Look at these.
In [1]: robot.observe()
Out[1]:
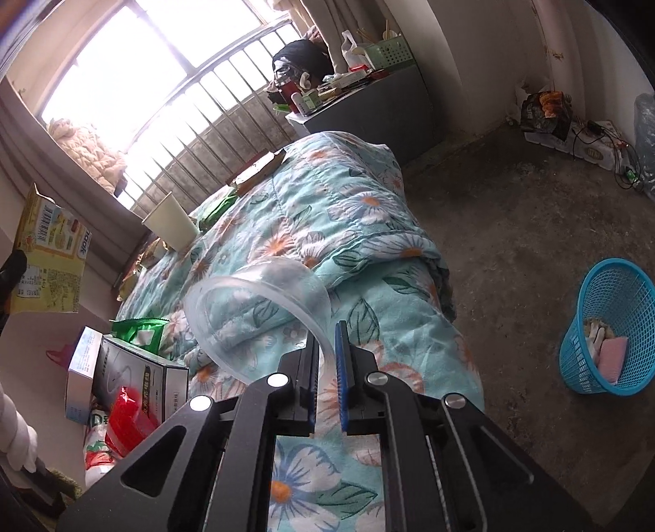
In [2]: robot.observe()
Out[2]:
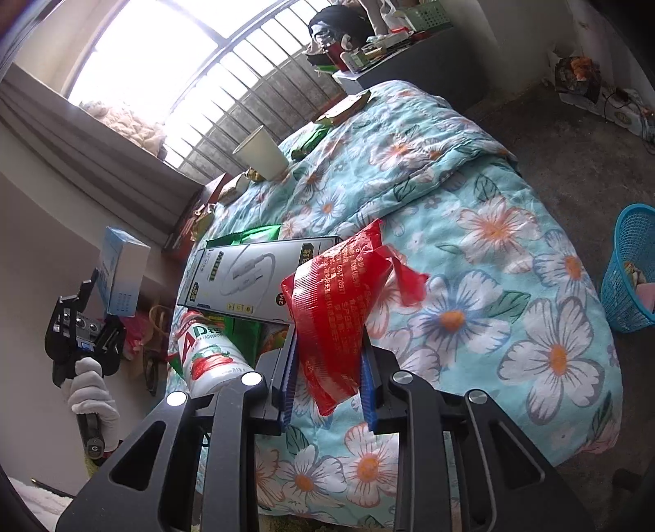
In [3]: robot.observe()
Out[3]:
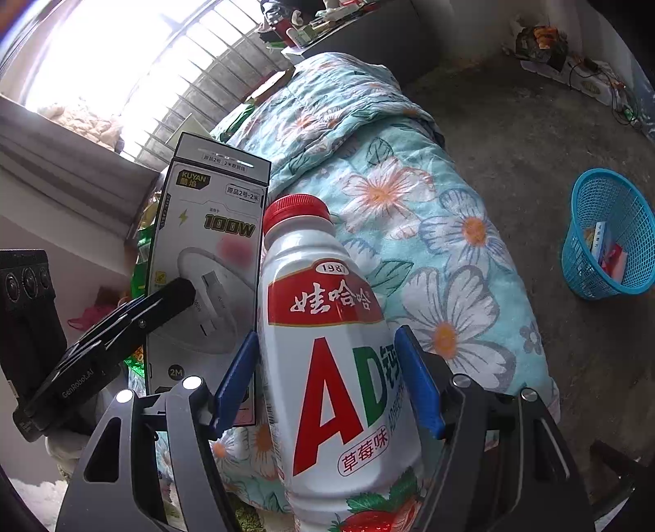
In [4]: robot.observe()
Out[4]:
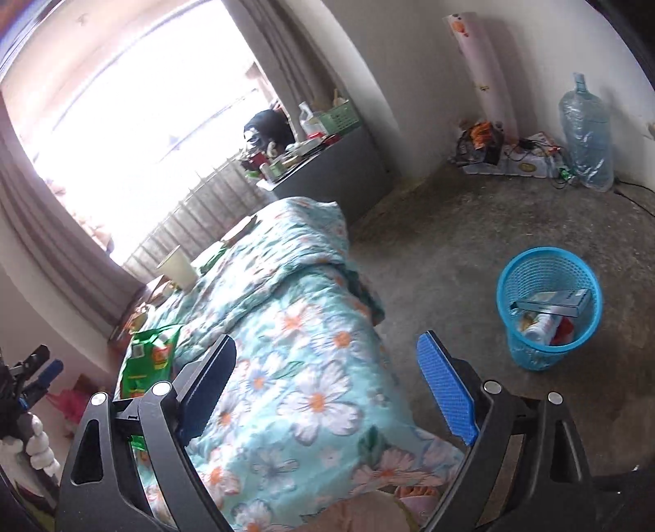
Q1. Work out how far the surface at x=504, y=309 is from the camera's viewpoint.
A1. around 39.7 cm

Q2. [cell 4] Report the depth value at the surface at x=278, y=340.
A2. around 26.0 cm

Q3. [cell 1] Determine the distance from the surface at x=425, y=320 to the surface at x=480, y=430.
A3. around 8.7 cm

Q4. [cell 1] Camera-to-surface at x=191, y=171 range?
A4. around 196.8 cm

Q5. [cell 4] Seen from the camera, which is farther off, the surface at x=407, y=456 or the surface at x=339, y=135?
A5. the surface at x=339, y=135

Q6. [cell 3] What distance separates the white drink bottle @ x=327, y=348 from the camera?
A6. around 8.5 cm

